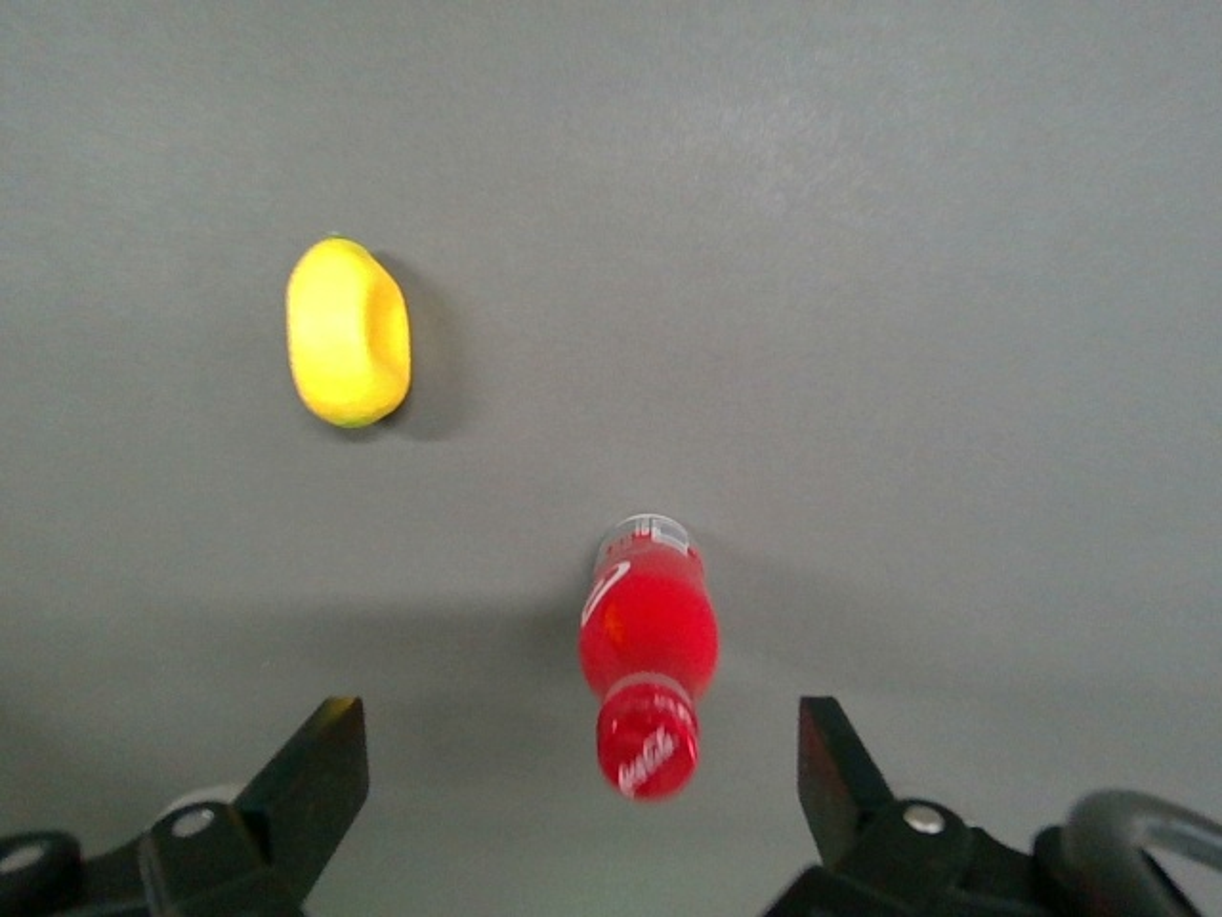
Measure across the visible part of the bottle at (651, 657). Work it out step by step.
True span: about 4.6 cm
Edges: (581, 657), (716, 657)
Span in pixels = 716 - 581 = 135 px
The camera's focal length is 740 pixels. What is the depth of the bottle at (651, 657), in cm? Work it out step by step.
Distance = focal length * true span / span in pixels = 740 * 4.6 / 135 = 25.2 cm
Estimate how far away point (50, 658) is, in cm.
39.0
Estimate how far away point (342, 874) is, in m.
0.406
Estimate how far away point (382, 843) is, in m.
0.403
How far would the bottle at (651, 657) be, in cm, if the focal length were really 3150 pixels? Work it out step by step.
Distance = focal length * true span / span in pixels = 3150 * 4.6 / 135 = 107.3 cm
